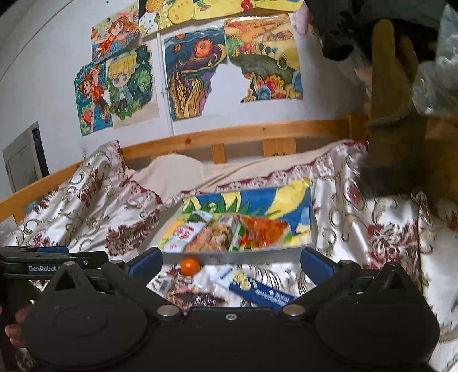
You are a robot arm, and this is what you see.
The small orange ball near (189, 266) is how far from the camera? 35 cm
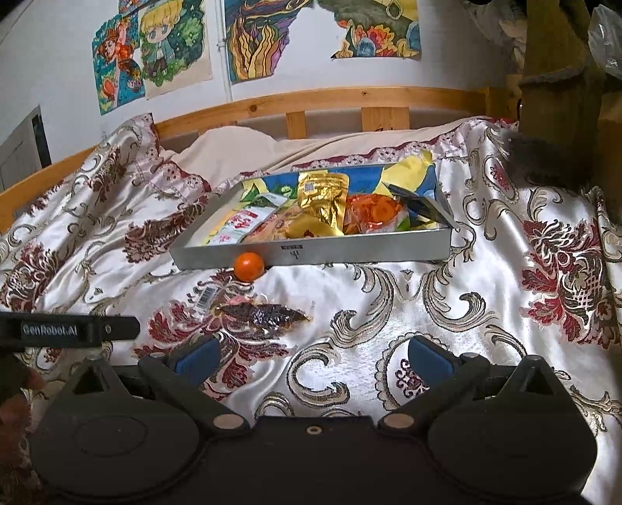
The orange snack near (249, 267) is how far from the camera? 31 cm
